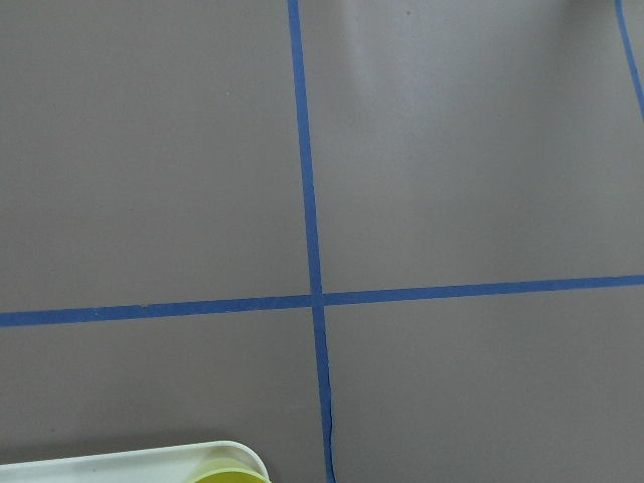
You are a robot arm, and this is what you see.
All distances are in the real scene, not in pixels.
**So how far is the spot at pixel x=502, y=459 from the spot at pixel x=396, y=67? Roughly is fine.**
37 cm

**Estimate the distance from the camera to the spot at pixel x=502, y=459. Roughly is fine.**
39 cm

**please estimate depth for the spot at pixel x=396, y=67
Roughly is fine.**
45 cm

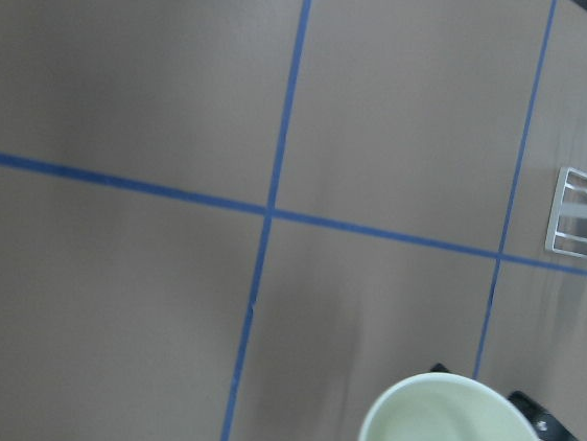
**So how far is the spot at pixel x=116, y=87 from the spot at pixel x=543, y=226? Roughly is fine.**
63 cm

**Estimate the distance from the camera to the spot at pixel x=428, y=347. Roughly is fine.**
64 cm

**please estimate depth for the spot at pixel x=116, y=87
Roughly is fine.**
44 cm

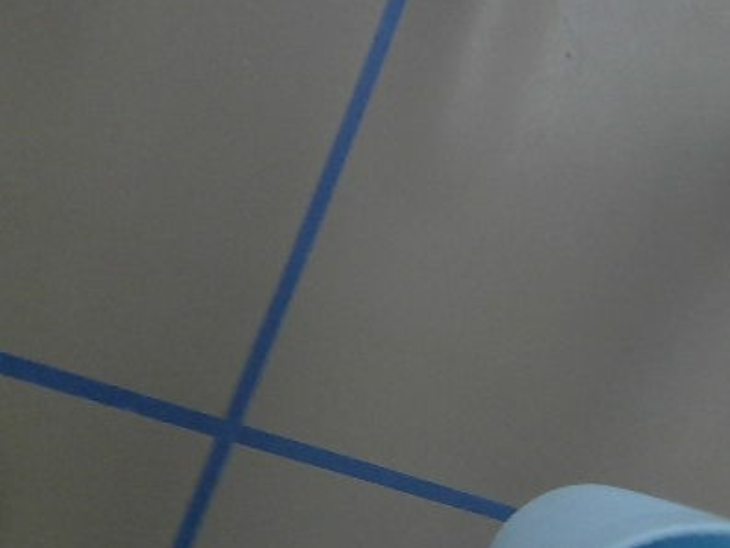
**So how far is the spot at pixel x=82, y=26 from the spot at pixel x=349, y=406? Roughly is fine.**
24 cm

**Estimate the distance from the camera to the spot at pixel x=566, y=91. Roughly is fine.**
54 cm

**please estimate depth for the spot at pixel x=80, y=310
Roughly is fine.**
42 cm

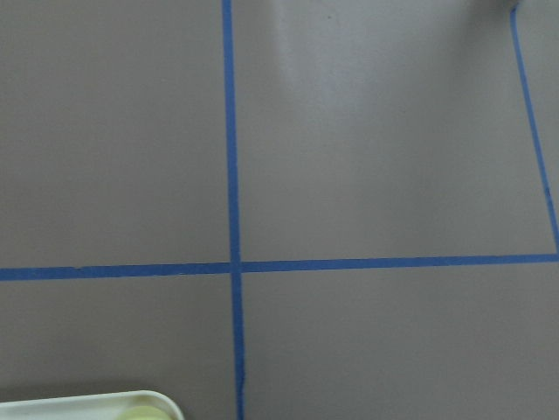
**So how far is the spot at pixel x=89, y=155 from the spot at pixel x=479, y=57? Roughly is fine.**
48 cm

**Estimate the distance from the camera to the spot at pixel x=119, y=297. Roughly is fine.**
35 cm

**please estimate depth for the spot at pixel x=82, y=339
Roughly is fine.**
33 cm

